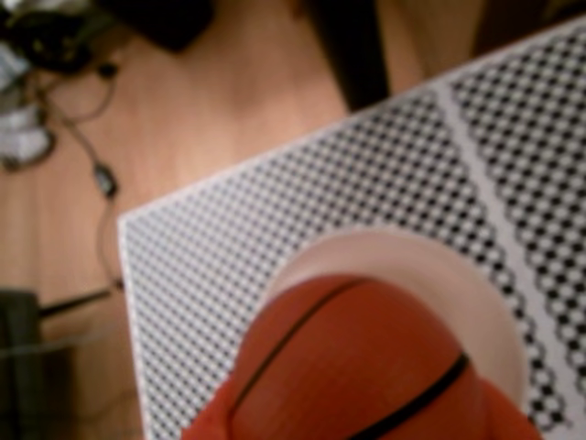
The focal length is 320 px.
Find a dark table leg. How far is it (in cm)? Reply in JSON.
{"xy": [344, 23], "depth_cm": 15.3}
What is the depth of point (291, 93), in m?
0.817
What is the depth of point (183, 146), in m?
0.932
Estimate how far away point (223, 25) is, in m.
0.933
